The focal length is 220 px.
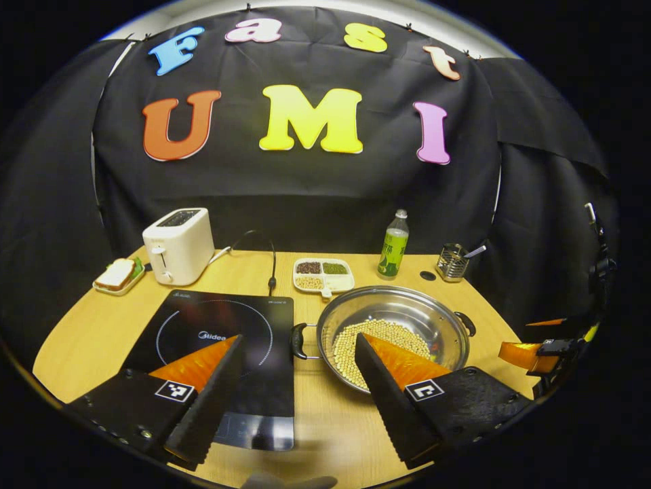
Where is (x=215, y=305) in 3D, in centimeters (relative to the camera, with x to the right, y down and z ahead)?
(-19.7, 12.5, 34.3)

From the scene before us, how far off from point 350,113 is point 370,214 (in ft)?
1.32

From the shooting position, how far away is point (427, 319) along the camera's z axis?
1.182 feet

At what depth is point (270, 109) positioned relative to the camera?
1.790ft

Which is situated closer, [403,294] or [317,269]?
[403,294]

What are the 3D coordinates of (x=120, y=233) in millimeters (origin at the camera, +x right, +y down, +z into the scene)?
(-814, -55, 576)

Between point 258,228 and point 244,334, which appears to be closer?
point 244,334

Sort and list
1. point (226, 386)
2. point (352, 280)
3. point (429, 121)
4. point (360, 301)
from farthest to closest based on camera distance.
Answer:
point (429, 121) > point (352, 280) > point (360, 301) > point (226, 386)

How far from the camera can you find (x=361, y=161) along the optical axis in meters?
0.66

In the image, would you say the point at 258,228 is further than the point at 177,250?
Yes

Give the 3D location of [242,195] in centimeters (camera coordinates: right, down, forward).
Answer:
(-26.0, -17.9, 63.6)

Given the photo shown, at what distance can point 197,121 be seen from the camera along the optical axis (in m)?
0.51

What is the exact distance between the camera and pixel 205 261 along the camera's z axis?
525 mm

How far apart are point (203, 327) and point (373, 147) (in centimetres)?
72.9

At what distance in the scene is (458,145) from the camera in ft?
2.18

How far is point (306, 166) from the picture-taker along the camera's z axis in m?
0.64

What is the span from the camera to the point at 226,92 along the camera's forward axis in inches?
19.16

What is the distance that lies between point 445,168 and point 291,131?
584 mm

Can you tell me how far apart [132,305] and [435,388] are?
553 millimetres

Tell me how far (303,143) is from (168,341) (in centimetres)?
67.0

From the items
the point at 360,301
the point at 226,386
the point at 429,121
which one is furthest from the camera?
the point at 429,121

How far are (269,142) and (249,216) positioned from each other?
277 mm

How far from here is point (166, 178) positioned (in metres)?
0.55
